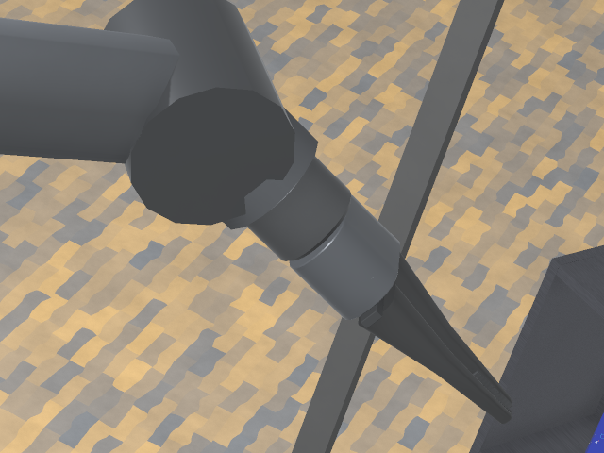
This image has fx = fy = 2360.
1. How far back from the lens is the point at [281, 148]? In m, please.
~1.4 m.
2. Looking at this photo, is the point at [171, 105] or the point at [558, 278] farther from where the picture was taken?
The point at [558, 278].
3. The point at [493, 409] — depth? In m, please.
~1.5 m.
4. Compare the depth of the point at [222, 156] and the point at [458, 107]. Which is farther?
The point at [458, 107].
